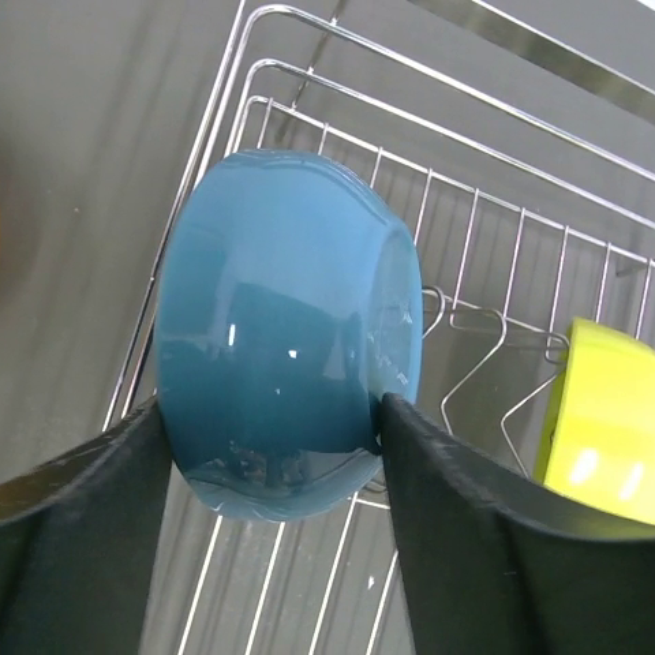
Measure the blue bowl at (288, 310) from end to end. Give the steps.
Physical span: about 9.4 cm
Opposite edges: (288, 152), (288, 519)
Span in pixels = 519 - 152 = 367 px
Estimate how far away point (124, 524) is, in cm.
9.8
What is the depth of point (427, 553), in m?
0.095
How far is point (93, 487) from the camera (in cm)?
8.4
